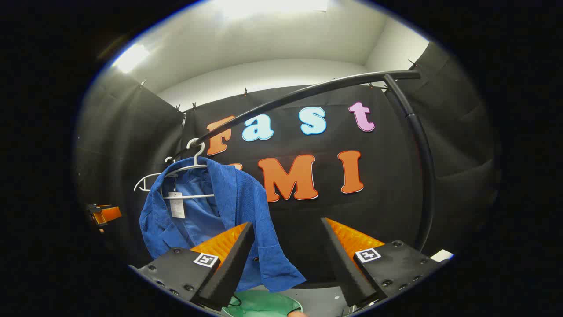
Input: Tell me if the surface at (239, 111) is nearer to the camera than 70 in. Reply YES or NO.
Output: YES
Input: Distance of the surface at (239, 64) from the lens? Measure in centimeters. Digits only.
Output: 176.5
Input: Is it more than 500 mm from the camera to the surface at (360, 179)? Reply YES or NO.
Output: YES
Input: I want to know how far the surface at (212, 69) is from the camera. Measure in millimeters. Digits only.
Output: 1676
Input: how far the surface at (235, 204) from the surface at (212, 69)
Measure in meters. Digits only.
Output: 2.589
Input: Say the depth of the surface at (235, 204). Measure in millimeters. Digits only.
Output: 359
